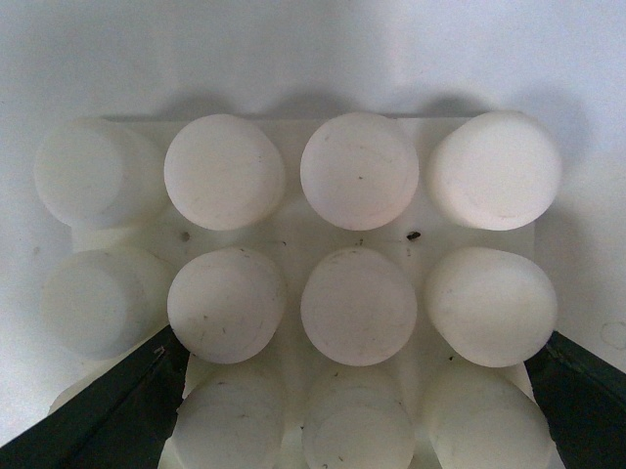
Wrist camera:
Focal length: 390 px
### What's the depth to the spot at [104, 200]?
It's roughly 8.6 centimetres from the lens.

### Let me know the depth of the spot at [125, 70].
Depth: 11.4 centimetres.

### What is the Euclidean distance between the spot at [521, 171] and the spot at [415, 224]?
Looks like 2.7 centimetres.

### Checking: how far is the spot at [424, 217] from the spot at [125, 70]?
It comes to 9.5 centimetres.

